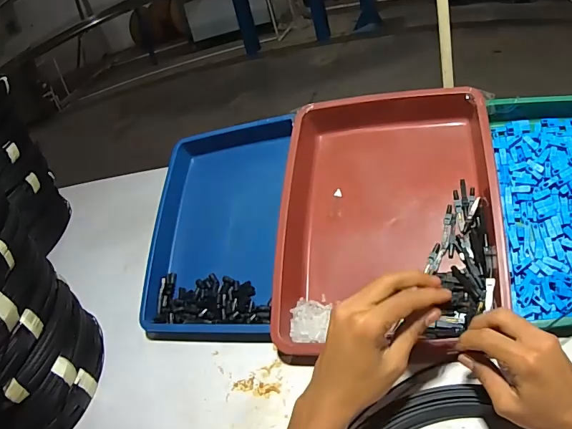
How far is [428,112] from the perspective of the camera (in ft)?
2.205

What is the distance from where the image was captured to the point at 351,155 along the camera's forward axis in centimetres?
62.0

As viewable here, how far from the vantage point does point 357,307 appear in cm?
33.6

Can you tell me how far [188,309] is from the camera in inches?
23.58

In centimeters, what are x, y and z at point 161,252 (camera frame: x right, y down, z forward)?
(-19.3, 5.5, 65.5)

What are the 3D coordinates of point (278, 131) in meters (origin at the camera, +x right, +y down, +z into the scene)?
(-0.014, -0.123, 0.653)

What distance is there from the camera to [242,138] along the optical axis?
68.2 centimetres

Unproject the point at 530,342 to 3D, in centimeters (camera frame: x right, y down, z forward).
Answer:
(18.5, 10.2, 29.4)

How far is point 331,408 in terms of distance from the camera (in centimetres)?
31.8

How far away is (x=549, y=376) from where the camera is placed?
10.74 inches

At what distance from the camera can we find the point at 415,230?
52.4 cm

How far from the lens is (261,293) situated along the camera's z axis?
1.901ft
